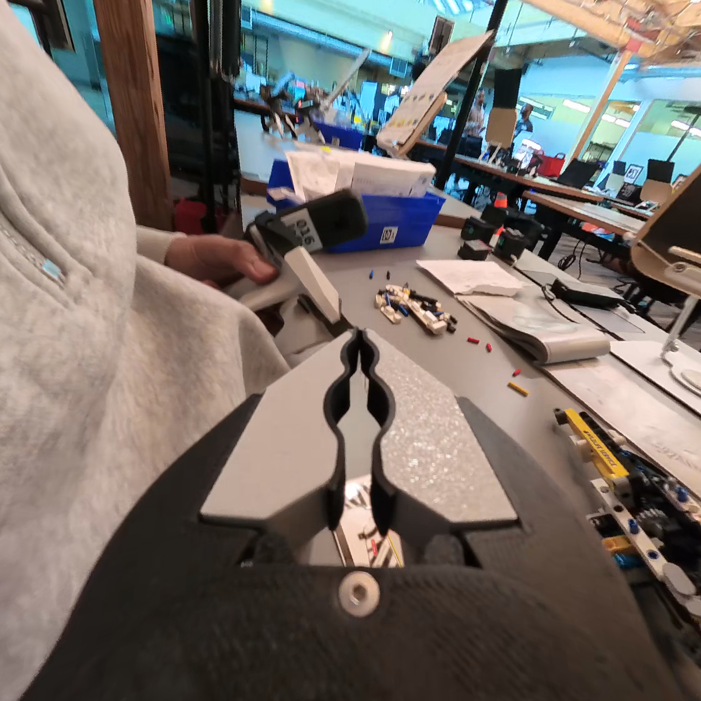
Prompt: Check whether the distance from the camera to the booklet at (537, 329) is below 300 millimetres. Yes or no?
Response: No

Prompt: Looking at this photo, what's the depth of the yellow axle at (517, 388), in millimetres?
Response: 367

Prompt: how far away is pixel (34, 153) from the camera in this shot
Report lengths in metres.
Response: 0.113

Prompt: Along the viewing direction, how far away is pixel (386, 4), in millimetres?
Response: 5013

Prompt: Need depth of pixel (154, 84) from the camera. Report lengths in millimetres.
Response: 1556

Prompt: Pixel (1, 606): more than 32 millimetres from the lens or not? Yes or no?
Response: Yes

